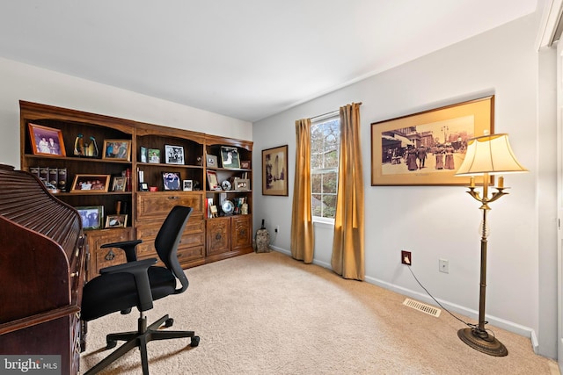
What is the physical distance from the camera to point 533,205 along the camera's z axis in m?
1.58

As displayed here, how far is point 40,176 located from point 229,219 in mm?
2145

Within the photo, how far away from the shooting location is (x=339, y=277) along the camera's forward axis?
8.63 feet

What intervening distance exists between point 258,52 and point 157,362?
2.50 meters

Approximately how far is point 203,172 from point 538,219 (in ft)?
11.2

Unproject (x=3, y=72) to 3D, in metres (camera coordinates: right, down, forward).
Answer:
(-2.62, -1.09, 2.07)

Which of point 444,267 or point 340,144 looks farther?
point 340,144

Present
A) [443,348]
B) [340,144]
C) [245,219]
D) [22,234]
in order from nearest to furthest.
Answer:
[22,234], [443,348], [340,144], [245,219]

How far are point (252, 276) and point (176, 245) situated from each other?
146 cm

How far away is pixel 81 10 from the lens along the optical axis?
153 cm

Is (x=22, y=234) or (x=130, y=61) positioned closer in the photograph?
(x=22, y=234)

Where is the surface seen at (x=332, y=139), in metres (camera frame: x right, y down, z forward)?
(0.70, -0.66, 2.99)

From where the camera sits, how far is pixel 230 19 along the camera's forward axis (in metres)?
1.63

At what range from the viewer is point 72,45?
190 cm

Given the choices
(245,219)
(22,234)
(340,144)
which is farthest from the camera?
(245,219)

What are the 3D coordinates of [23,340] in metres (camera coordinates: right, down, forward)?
(-0.70, 0.42, 0.60)

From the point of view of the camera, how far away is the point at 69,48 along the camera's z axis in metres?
1.95

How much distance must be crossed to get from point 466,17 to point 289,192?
2.58m

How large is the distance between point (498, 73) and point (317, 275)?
2543mm

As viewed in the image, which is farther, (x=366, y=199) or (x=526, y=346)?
(x=366, y=199)

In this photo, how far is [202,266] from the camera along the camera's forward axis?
3.07m

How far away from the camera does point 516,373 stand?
1304 millimetres

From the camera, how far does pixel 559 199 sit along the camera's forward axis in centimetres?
136
